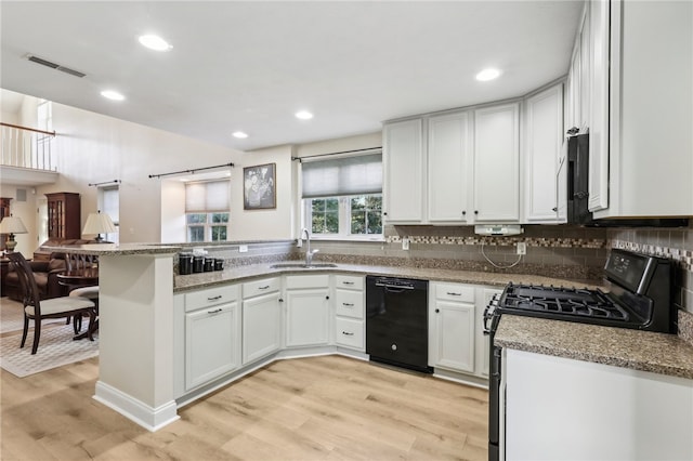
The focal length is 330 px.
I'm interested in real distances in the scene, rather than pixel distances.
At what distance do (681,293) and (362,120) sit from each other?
9.11ft

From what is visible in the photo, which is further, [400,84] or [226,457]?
[400,84]

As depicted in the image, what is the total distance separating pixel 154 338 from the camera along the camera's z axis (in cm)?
214

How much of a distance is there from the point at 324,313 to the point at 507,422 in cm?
225

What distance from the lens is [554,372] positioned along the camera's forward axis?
1195mm

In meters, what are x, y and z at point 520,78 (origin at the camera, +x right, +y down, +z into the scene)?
(1.29, -1.13, 2.46)

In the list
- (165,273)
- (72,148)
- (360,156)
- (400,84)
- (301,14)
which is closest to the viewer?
(301,14)

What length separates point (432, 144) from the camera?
3.19m

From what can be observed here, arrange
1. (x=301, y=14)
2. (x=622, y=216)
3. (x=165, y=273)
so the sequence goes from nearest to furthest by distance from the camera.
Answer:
(x=622, y=216) → (x=301, y=14) → (x=165, y=273)

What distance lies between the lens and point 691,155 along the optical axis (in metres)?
0.99

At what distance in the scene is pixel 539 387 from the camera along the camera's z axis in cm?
122

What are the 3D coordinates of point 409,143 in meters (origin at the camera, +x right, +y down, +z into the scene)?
(0.63, -0.87, 3.31)

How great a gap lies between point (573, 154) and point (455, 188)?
156 centimetres

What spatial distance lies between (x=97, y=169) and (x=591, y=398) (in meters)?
8.71

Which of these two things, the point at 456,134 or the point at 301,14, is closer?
the point at 301,14

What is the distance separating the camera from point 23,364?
3.12 meters

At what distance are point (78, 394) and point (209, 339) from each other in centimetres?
111

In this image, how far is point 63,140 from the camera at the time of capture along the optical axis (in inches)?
315

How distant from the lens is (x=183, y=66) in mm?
2273

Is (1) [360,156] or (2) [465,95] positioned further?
(1) [360,156]

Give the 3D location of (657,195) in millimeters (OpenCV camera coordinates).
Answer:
(960, -108, 1027)

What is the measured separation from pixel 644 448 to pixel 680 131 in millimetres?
1006

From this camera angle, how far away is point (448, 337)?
2.79 meters
